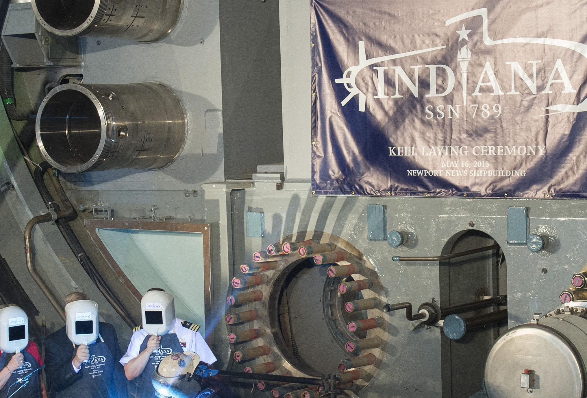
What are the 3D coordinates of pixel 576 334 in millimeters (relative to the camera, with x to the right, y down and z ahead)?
(1645, 787, 6697)

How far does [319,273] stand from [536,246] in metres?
2.13

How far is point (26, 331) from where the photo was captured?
7.81m

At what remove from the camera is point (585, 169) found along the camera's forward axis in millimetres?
7904

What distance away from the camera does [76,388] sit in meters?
8.38

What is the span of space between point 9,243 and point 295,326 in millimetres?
2706

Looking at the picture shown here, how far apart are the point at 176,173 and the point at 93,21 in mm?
1544

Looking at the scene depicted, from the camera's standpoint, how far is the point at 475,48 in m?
8.28

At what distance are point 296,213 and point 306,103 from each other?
89 cm

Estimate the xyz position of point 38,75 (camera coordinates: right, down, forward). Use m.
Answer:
(-2.33, -1.13, 10.70)

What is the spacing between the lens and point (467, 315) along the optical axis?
8.82 meters

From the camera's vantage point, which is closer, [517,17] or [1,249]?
[517,17]

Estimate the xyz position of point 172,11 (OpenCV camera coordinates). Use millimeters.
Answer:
(-1006, -1550, 9693)

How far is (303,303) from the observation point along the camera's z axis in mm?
9732

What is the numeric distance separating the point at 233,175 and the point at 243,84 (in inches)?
30.5

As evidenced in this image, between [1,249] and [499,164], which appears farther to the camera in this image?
[1,249]

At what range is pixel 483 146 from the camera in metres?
8.31

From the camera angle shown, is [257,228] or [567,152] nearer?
[567,152]

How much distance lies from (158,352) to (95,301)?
2.14m

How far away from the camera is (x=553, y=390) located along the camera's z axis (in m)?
6.55

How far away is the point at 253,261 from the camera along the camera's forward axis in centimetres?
941
